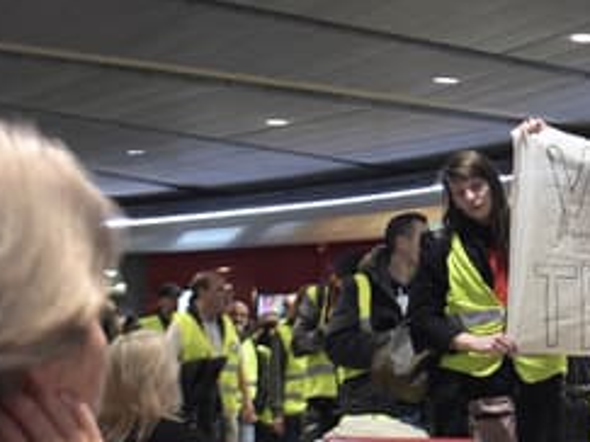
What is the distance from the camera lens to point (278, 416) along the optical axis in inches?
392

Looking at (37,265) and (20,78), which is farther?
(20,78)

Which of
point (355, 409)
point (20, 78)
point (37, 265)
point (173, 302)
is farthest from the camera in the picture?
point (20, 78)

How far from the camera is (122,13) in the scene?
9659 millimetres

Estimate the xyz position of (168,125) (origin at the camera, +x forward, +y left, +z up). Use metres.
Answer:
(14.31, 1.29, 1.00)

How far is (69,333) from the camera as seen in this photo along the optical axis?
1024 mm

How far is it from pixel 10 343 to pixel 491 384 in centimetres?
362

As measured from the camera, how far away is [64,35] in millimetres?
10523

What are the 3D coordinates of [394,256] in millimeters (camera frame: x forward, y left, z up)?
(5443, -420, -147)

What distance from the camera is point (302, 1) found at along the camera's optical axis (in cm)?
903

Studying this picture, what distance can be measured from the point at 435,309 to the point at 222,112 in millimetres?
9205

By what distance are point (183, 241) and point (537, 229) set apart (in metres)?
16.4

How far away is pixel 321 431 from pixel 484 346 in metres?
2.91

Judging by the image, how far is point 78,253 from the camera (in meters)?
1.04

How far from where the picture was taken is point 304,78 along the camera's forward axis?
11588 millimetres

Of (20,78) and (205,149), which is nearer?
(20,78)

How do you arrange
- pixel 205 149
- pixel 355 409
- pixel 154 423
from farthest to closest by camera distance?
pixel 205 149
pixel 355 409
pixel 154 423

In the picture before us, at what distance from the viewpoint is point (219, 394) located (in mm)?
9229

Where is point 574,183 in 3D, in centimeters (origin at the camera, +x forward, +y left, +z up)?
(413, -91, 13)

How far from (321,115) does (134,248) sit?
893 cm

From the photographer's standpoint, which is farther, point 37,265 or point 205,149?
point 205,149

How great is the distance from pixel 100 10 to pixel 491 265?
227 inches

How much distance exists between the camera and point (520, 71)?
35.0ft
